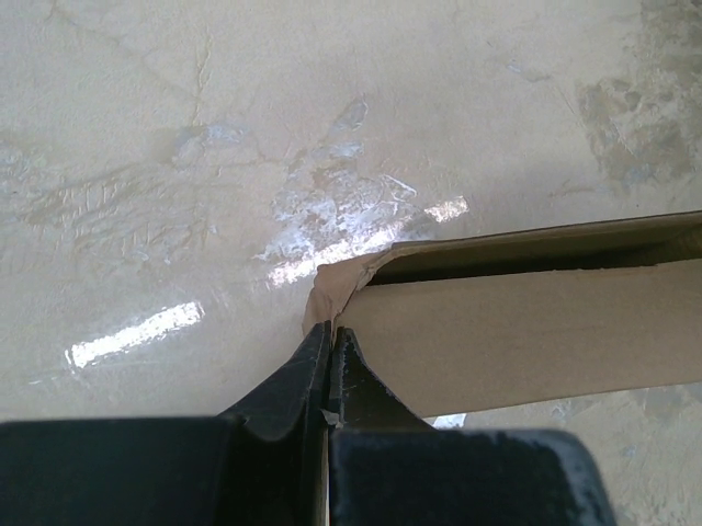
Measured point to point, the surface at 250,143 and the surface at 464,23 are 16.4 centimetres apart.
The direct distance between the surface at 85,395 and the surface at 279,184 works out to 15.4 centimetres.
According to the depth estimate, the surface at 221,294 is 23.8 centimetres from the camera.
